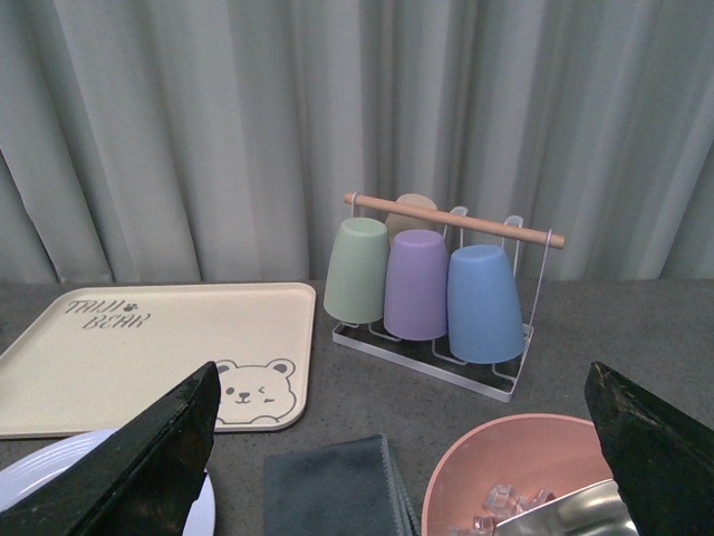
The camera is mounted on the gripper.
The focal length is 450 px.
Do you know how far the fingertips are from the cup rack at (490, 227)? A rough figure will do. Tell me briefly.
16 inches from the fingertips.

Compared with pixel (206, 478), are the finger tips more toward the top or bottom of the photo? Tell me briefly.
The finger tips are closer to the top edge than pixel (206, 478).

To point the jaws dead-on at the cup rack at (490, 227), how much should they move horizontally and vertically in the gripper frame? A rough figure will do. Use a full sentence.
It's 5 inches to the right and 5 inches down in the gripper's frame.

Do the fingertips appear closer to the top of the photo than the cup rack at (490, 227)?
No.

